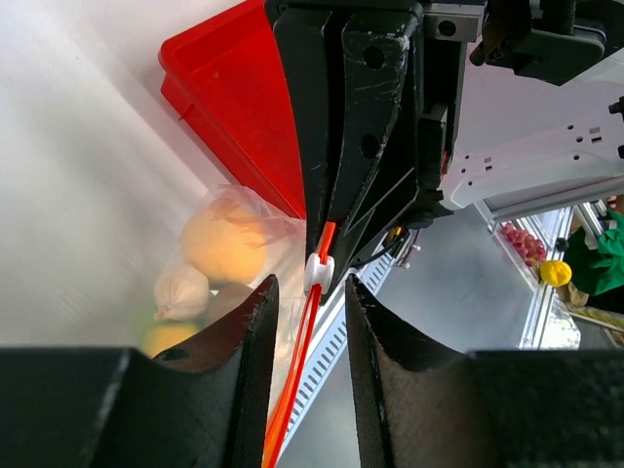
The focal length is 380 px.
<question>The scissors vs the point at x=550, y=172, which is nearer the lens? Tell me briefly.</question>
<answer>I can't tell, because I don't see any scissors.</answer>
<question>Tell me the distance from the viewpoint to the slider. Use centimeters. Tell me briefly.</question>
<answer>17.7 centimeters or so.</answer>
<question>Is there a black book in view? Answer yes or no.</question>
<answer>no</answer>
